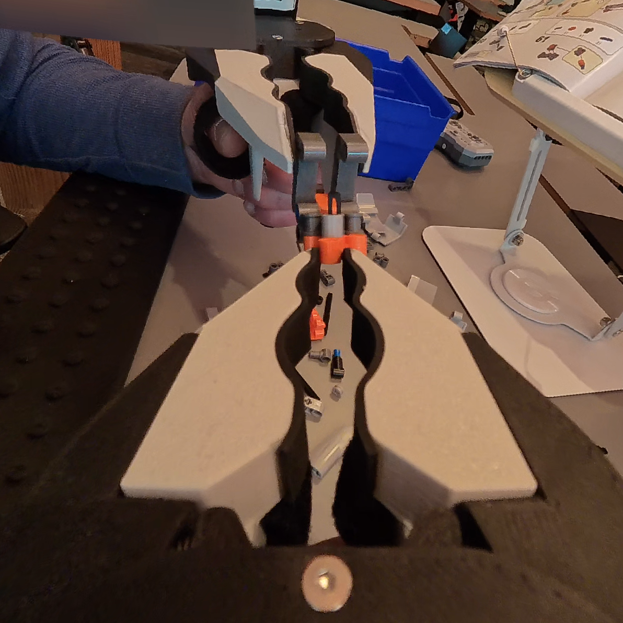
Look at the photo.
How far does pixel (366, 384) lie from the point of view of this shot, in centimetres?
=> 8.3 cm
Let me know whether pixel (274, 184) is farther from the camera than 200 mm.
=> Yes
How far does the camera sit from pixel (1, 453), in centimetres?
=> 20.9 cm
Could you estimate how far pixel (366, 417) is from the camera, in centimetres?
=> 7.5 cm
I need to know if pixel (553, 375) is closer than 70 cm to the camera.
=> Yes
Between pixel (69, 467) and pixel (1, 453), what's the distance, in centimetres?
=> 18.1 cm
